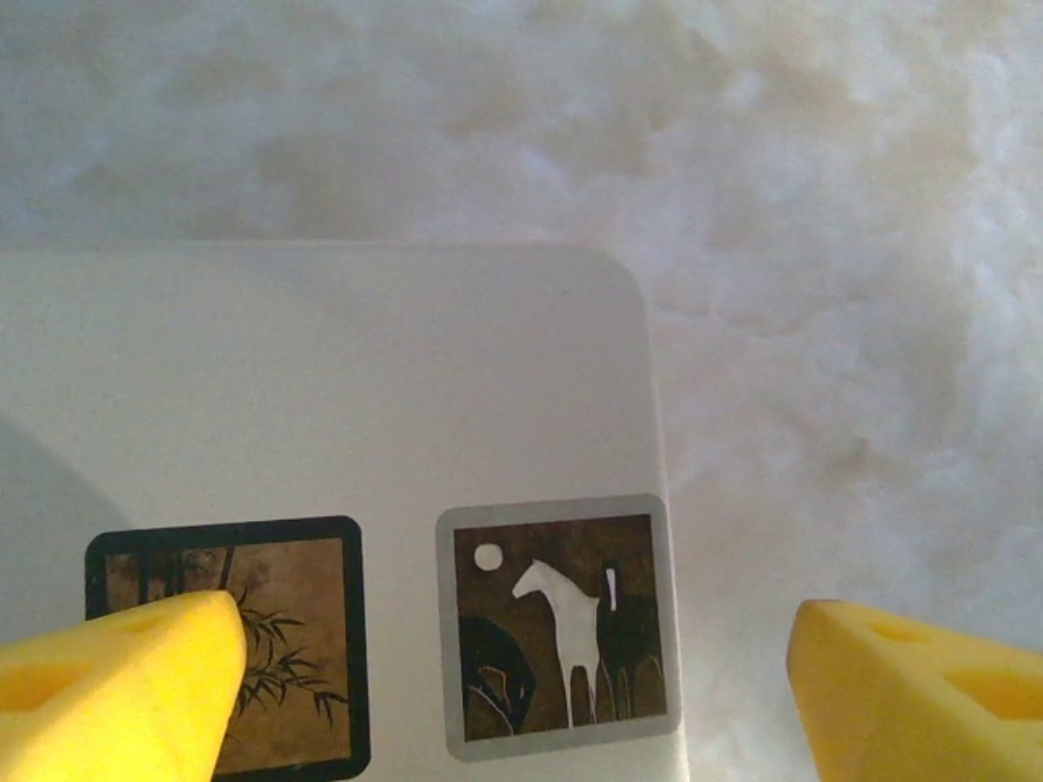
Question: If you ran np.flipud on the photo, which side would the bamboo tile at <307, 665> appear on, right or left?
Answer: left

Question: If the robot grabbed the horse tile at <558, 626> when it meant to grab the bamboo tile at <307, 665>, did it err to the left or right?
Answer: right

